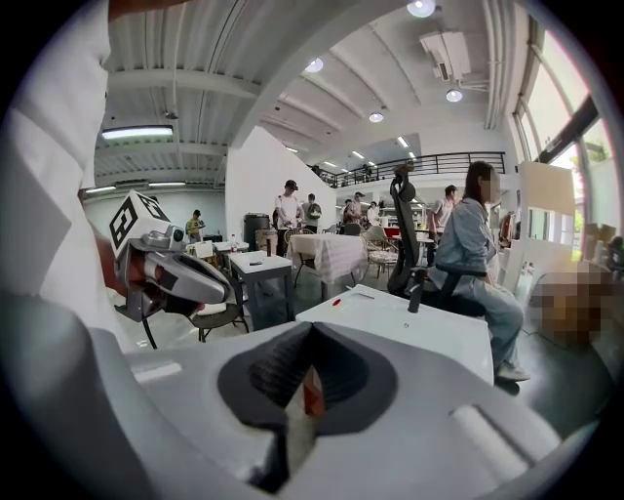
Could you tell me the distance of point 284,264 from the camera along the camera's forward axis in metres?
1.279

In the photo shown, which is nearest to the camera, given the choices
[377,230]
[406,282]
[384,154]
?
[406,282]

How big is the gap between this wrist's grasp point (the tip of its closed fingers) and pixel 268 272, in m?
1.135

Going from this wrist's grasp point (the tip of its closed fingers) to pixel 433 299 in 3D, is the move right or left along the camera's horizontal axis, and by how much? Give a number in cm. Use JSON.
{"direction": "right", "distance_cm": 65.3}

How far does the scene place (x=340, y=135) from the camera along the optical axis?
586.2cm

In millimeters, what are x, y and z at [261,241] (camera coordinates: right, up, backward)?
(-1063, 178, -3039)

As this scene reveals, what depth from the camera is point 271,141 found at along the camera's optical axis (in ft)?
11.407

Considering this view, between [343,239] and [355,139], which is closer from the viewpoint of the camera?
[343,239]

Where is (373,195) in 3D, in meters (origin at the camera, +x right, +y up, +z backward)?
(2.771, 2.422, -6.086)

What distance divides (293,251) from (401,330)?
58.45 inches

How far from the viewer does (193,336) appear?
124.4 cm

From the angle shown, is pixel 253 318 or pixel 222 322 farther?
pixel 253 318

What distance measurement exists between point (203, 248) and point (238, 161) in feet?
6.747

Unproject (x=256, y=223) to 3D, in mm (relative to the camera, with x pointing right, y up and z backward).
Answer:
(-1236, 606, -3179)

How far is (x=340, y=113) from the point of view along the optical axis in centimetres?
473.4

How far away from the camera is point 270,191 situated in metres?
3.539

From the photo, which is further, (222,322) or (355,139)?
(355,139)

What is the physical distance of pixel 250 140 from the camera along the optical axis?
2.932 metres

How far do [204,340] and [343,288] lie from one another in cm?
159.4

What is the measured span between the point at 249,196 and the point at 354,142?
5494 mm

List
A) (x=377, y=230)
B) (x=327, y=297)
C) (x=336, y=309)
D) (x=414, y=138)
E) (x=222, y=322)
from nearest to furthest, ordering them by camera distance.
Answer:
(x=336, y=309) < (x=222, y=322) < (x=327, y=297) < (x=377, y=230) < (x=414, y=138)

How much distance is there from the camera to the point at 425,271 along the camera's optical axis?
1.549 feet

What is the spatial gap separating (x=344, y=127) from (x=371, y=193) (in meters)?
3.426

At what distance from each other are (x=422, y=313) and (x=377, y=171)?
718.5cm

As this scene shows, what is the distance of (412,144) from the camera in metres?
4.710

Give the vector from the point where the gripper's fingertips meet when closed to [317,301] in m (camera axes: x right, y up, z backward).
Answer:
(0.071, -0.537, -1.541)

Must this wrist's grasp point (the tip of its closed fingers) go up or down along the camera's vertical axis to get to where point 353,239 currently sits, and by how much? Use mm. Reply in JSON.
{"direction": "up", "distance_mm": 163}
